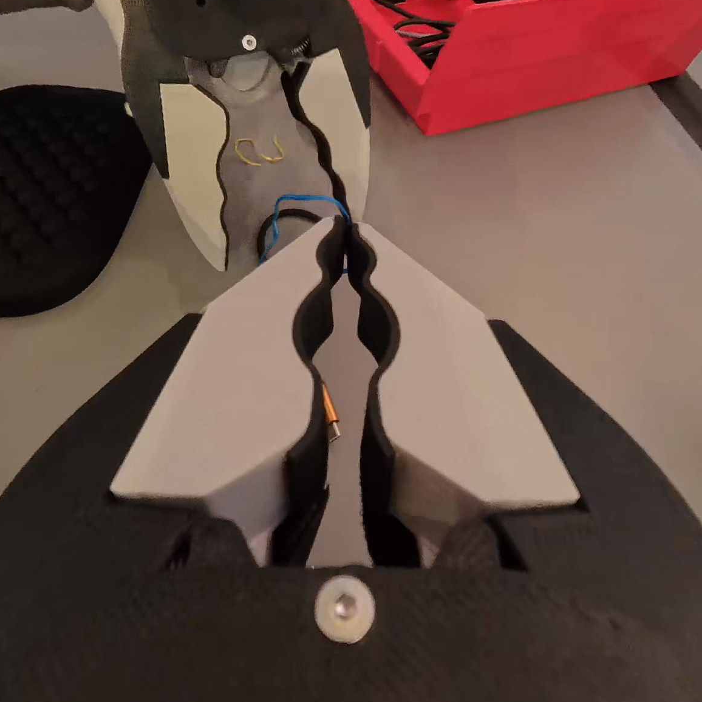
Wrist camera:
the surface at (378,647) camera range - 5.2cm
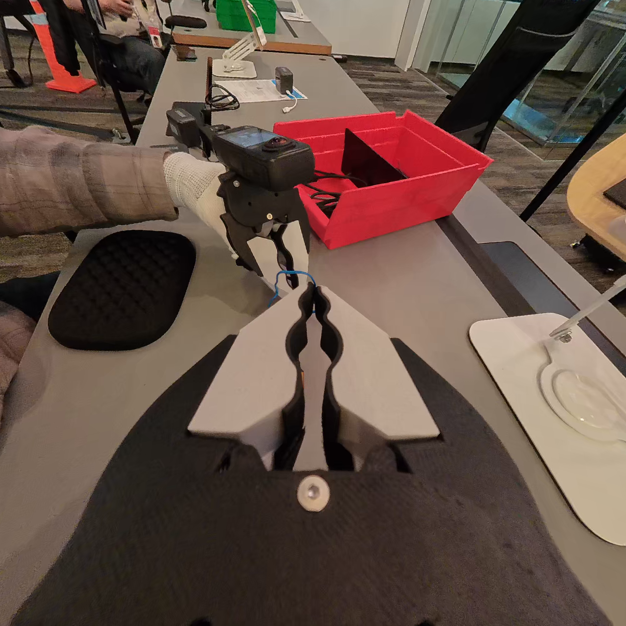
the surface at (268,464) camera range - 22.6cm
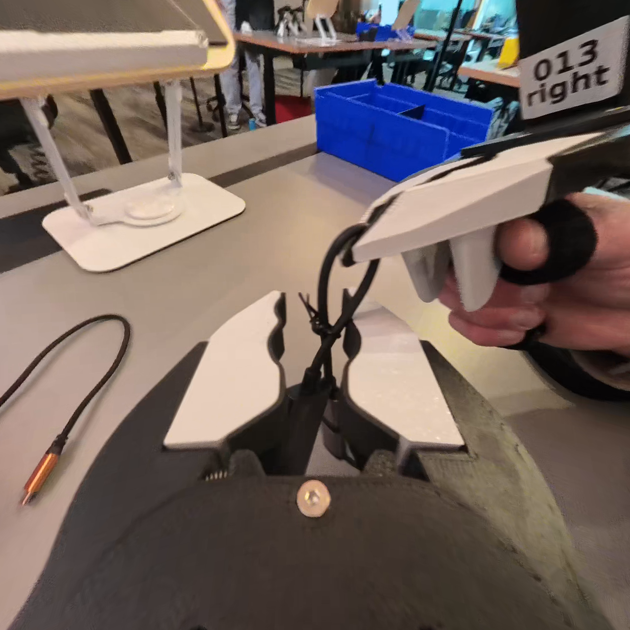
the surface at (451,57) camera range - 428.0cm
